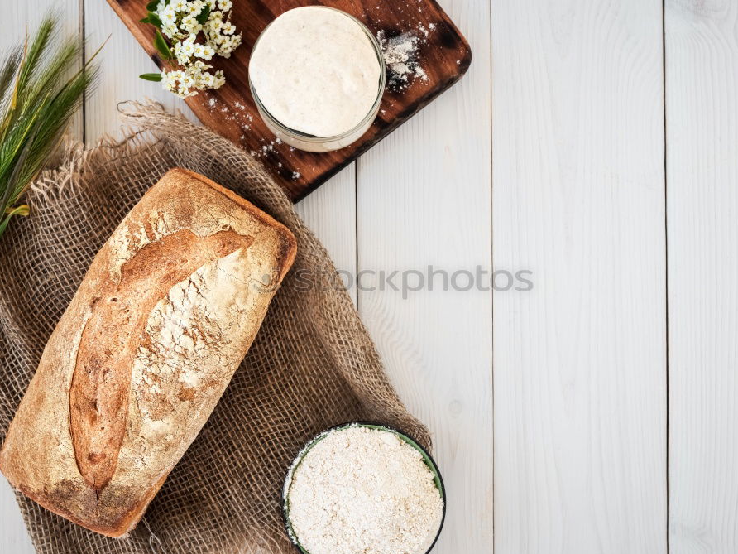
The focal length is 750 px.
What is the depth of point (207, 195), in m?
0.509
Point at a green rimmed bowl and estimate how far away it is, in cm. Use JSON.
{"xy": [371, 426], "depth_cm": 53.4}
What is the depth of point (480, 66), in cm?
59.4
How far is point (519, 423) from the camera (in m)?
0.598
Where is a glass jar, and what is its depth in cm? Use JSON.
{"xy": [314, 140], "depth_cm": 51.1}
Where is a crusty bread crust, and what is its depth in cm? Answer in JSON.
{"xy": [144, 350], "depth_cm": 48.8}
